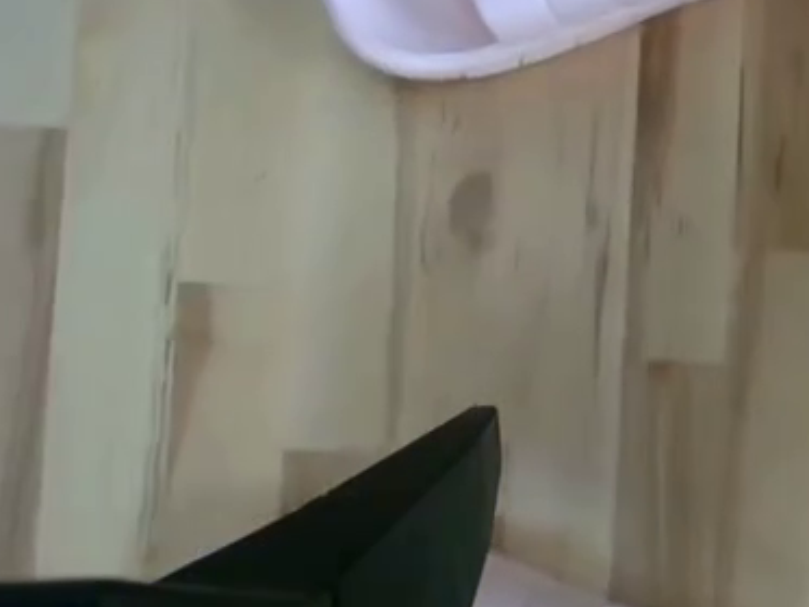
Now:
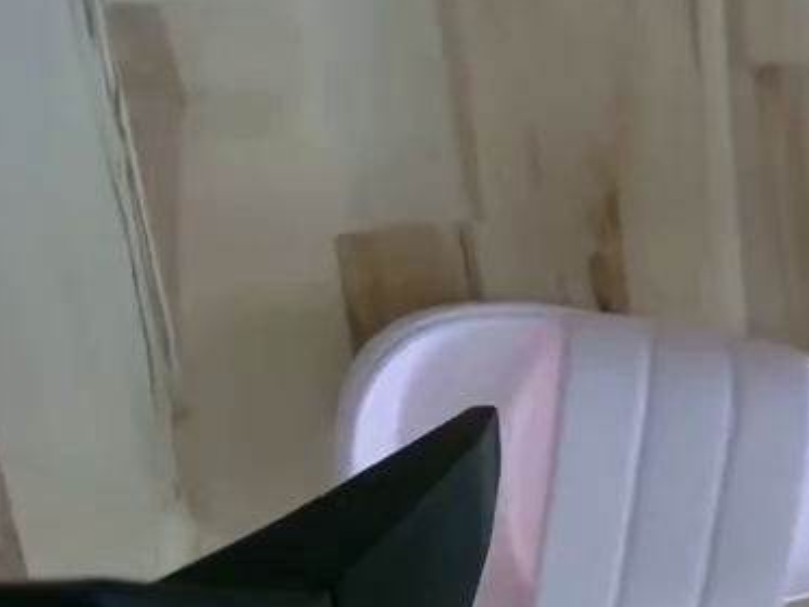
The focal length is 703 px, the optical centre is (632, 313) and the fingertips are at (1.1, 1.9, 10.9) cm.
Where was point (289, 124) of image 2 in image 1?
[274, 369]
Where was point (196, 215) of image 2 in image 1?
[199, 421]
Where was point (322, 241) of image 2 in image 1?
[277, 451]
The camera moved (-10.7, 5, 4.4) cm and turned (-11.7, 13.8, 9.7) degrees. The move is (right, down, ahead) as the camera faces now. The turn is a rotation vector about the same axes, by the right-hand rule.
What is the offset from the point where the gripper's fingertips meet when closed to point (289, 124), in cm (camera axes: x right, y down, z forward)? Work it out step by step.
Match in image 1: (274, 369)
Lens distortion: small
With the camera's turn undone = (274, 369) rotated by (11.7, -13.8, -9.7) degrees = (34, 308)
Disparity in x = 34 - 289 = -255 px
Pixels from centre = 34 - 632 = -598 px
Depth = (focal length * move right - pixels from centre * move ahead) / disparity = (703 * (-10.7) - (-598) * 4.4) / (-255) = (-7522.1 - (-2631.2)) / (-255) = -4890.9 / (-255) = 19.2 cm
Right of the camera = (x - centre x) * depth / focal length = (289 - 632) * 19.2 / 703 = -9.4 cm
Down from the camera = (y - centre y) * depth / focal length = (124 - 313) * 19.2 / 703 = -5.2 cm
Offset = (right, down, depth) - fingertips = (-9.4, -5.2, 19.2) - (1.1, 1.9, 10.9) = (-10.5, -7.1, 8.3) cm
Between the fingers? no
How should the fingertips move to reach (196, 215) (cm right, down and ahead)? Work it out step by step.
Match in image 1: (199, 421)
Lens distortion: small
With the camera's turn undone = (199, 421) rotated by (11.7, -13.8, -9.7) degrees = (-47, 384)
Disparity in x = -47 - 196 = -243 px
Pixels from centre = -47 - 632 = -679 px
Depth = (focal length * move right - pixels from centre * move ahead) / disparity = (703 * (-10.7) - (-679) * 4.4) / (-243) = (-7522.1 - (-2987.6)) / (-243) = -4534.5 / (-243) = 18.7 cm
Right of the camera ≈ -11.8 cm
Down from the camera ≈ -2.6 cm
Offset = (right, down, depth) - fingertips = (-11.8, -2.6, 18.7) - (1.1, 1.9, 10.9) = (-12.9, -4.5, 7.8) cm
Between the fingers? no
